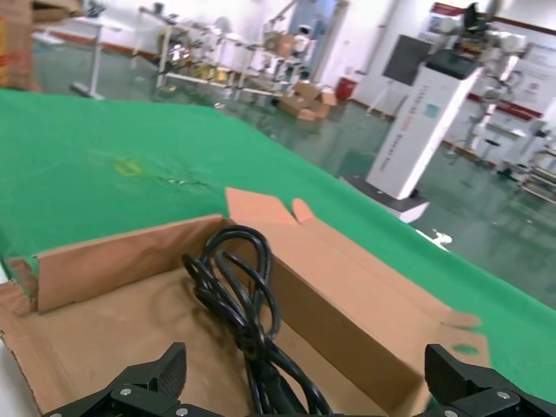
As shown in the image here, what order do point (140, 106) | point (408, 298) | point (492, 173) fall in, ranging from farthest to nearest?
point (492, 173)
point (140, 106)
point (408, 298)

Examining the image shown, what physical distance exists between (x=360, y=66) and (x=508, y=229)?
436.9 centimetres

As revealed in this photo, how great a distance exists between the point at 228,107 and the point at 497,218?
336.3cm

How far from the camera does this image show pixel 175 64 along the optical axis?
169.57 inches

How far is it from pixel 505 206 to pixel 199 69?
13.875 ft

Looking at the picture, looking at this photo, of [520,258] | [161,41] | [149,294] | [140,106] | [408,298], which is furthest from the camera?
[161,41]

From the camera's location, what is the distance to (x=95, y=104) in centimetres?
65.2

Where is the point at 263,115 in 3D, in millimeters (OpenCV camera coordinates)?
(-210, -1233, 4402)

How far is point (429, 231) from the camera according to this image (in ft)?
9.441

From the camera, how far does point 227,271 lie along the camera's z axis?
10.55 inches

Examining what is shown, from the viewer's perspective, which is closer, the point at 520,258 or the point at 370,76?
the point at 520,258

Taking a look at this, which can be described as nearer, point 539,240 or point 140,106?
point 140,106

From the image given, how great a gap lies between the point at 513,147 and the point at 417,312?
616.8cm

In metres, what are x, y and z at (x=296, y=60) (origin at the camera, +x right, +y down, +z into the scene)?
(0.241, -2.159, 4.878)

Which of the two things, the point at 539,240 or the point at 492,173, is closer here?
the point at 539,240

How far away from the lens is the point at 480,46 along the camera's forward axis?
2.081 meters

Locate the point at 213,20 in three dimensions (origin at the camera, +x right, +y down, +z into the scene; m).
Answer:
(-0.917, -2.618, 4.652)

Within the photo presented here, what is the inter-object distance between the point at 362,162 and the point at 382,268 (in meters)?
3.622

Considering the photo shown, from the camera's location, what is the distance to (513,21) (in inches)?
206.38

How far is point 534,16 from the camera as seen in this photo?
5.153 meters

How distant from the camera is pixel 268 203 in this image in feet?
1.542

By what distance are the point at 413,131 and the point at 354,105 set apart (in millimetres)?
4989

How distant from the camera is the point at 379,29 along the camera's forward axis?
20.579 ft
